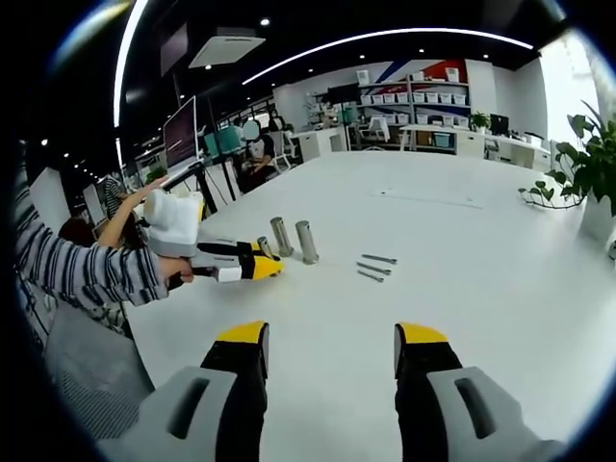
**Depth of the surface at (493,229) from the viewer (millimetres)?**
283 mm

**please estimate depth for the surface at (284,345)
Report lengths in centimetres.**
19.5 cm

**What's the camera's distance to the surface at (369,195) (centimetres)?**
49.1 cm

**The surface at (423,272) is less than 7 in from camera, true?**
No

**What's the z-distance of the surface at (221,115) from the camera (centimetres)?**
152.6 cm

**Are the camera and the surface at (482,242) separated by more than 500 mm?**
No

